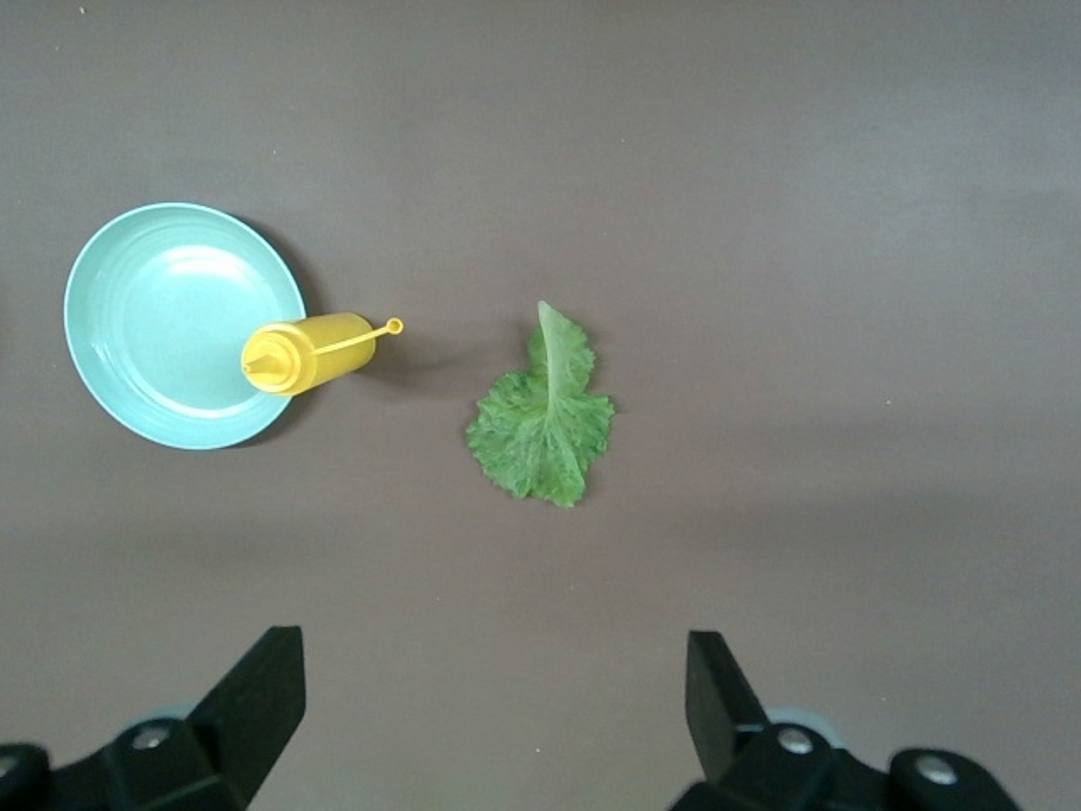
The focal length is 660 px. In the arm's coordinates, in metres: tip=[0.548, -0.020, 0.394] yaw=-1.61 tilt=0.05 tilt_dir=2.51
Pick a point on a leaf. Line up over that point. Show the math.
Leaf: pixel (537, 431)
Going straight down, the gripper lands at: (541, 405)
Offset right in the image ≈ -0.003 m
Offset up in the image ≈ -0.022 m
Image right, in the arm's axes = (cos(yaw), sin(yaw)) = (cos(-1.61), sin(-1.61)) = (-0.039, -0.999)
Image up, in the arm's axes = (-sin(yaw), cos(yaw)) = (0.999, -0.039)
Move = offset right × image right + offset up × image up = -0.003 × (-0.039, -0.999) + (-0.022) × (0.999, -0.039) = (-0.022, 0.004) m
Target = tip + move = (0.548, -0.020) + (-0.022, 0.004) = (0.526, -0.016) m
Length of the move = √((-0.022)² + 0.004²) = 0.022 m
Lined up to begin with (within 0.02 m)? 0.022 ≥ 0.02, so no
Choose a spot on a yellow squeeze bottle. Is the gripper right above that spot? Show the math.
Yellow squeeze bottle: pixel (291, 355)
Going straight down, the gripper lands at: (541, 405)
Offset right in the image ≈ -0.149 m
Offset up in the image ≈ 0.054 m
Image right, in the arm's axes = (cos(yaw), sin(yaw)) = (cos(-1.61), sin(-1.61)) = (-0.039, -0.999)
Image up, in the arm's axes = (-sin(yaw), cos(yaw)) = (0.999, -0.039)
Move = offset right × image right + offset up × image up = -0.149 × (-0.039, -0.999) + 0.054 × (0.999, -0.039) = (0.060, 0.147) m
Target = tip + move = (0.548, -0.020) + (0.060, 0.147) = (0.608, 0.127) m
Length of the move = √(0.060² + 0.147²) = 0.159 m
Lined up (within 0.02 m)? 0.159 ≥ 0.02, so no
